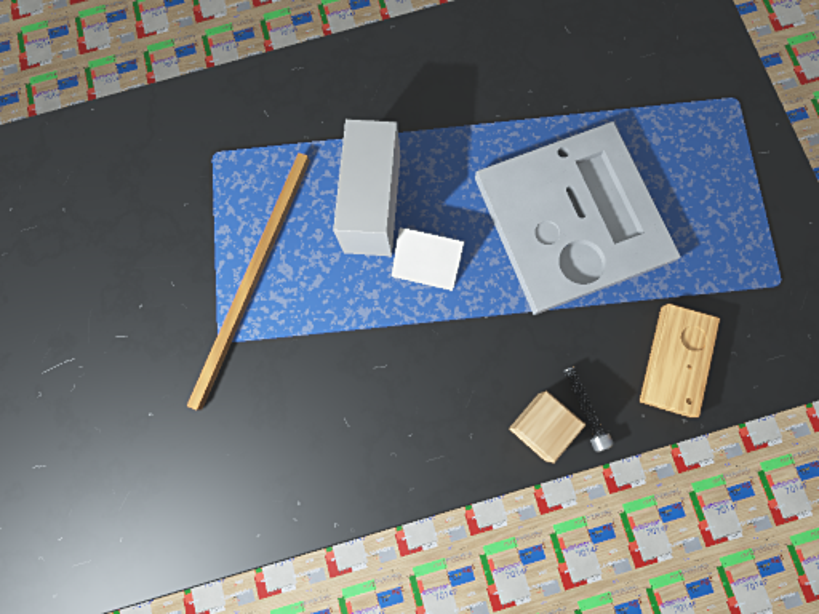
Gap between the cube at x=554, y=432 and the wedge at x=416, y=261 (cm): 13.1
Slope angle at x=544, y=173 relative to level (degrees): 0
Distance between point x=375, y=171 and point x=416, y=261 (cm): 9.7
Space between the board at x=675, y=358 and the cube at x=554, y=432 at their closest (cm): 6.7
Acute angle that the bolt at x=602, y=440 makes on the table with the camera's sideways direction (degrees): 69
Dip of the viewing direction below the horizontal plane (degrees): 78
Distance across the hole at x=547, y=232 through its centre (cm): 2.5
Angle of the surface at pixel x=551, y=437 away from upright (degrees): 90
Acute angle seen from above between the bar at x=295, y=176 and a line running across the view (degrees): 70
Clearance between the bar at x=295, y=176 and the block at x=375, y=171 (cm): 4.7
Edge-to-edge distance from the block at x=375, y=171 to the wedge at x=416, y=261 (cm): 0.5
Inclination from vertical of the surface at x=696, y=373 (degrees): 88
